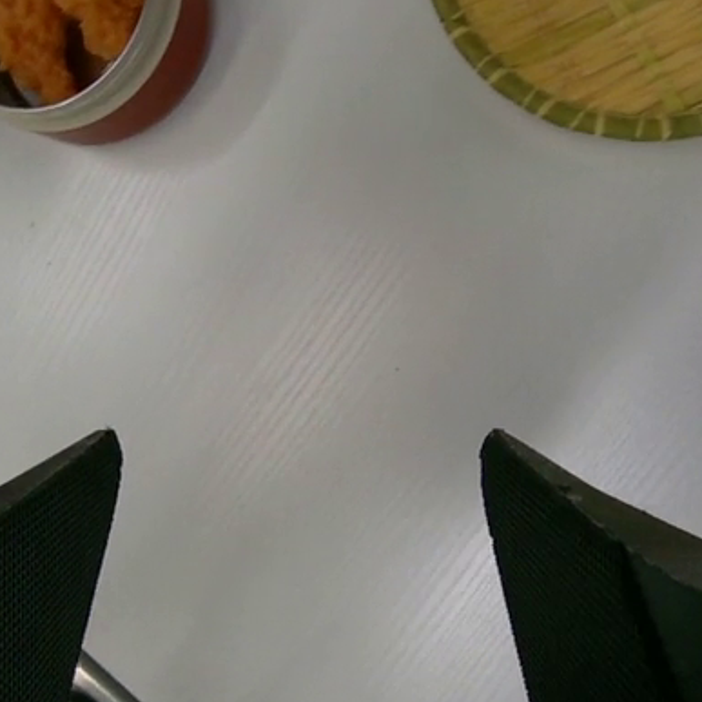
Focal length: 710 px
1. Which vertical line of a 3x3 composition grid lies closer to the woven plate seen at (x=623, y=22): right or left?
right
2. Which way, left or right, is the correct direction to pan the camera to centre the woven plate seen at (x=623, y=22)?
right
